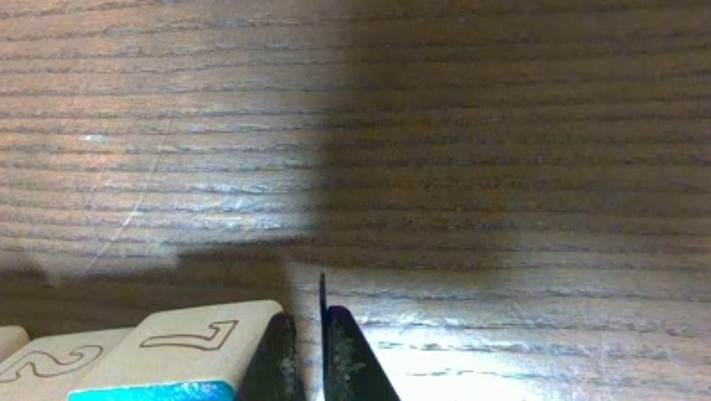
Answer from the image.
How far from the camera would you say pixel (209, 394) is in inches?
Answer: 3.5
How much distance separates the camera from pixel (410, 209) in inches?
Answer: 4.3
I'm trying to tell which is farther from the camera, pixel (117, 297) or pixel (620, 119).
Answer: pixel (117, 297)
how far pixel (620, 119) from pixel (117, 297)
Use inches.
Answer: 4.0
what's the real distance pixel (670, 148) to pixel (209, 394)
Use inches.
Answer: 3.3
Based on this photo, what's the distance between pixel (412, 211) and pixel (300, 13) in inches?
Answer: 1.6
